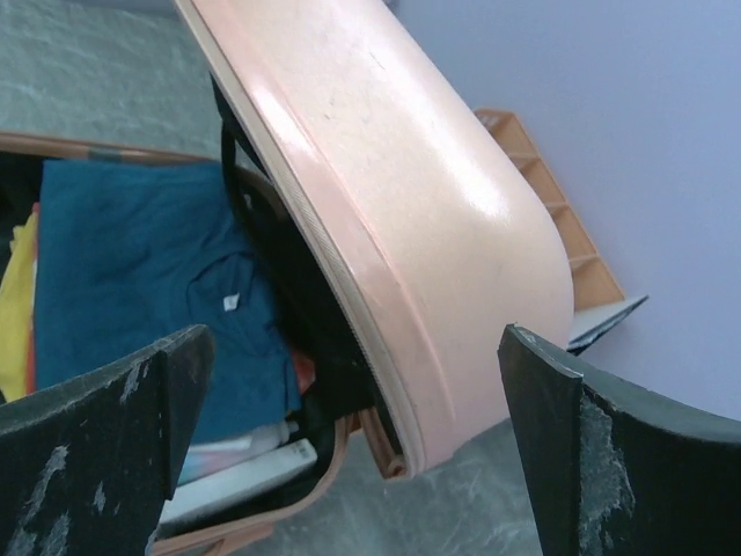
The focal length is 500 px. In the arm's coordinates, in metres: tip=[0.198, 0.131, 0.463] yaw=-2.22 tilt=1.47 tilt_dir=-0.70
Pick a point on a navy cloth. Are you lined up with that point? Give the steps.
Navy cloth: at (146, 255)
Where the gripper would land, going straight down: (138, 523)
Offset right in the picture: about -0.065 m
Offset up in the picture: about 0.234 m
Picture right, in the arm's axes = (cos(yaw), sin(yaw)) = (cos(-2.22), sin(-2.22)) = (-0.605, -0.797)
Picture up, in the arm's axes = (-sin(yaw), cos(yaw)) = (0.797, -0.605)
Move = offset right * picture right + offset up * picture up = -0.065 * (-0.605, -0.797) + 0.234 * (0.797, -0.605) = (0.226, -0.090) m
Target = tip + move = (0.198, 0.131) + (0.226, -0.090) = (0.424, 0.041) m
Distance to move = sqrt(0.226^2 + (-0.090)^2) = 0.243 m
Lined up (within 0.02 m)? 0.243 >= 0.02, so no
